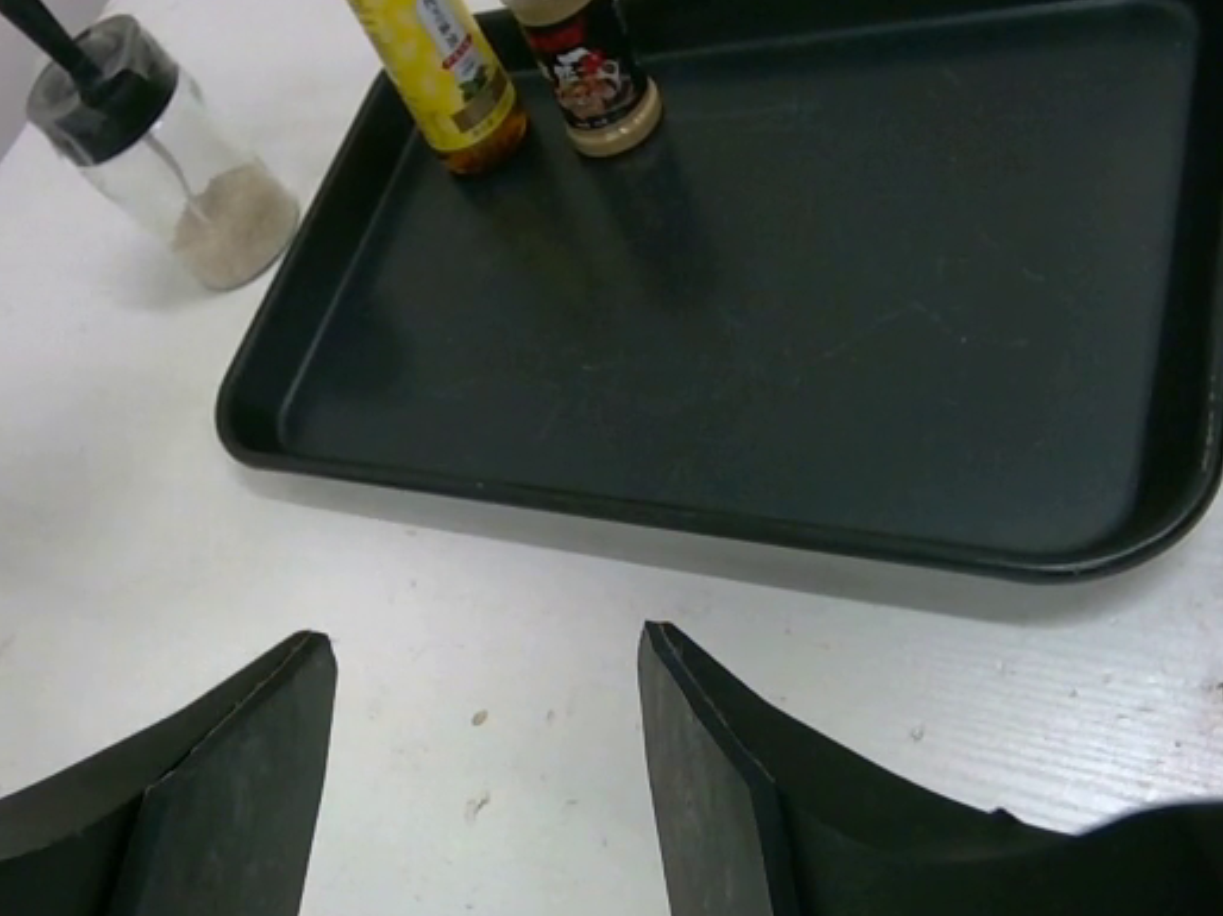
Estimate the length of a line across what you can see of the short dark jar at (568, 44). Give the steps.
Actual size ≈ 3.5 cm
Opposite edges: (536, 57), (625, 22)
Size in the image = √((625 - 536)² + (57 - 22)²) = 96 px
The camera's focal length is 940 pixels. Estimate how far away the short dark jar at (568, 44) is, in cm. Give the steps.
Distance = focal length · actual size / size in the image = 940 · 3.5 / 96 = 34.3 cm
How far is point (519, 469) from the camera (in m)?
0.335
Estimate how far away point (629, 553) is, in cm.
30.4
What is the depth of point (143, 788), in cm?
8.3
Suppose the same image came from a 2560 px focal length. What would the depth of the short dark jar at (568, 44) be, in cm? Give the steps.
Distance = focal length · actual size / size in the image = 2560 · 3.5 / 96 = 93.3 cm
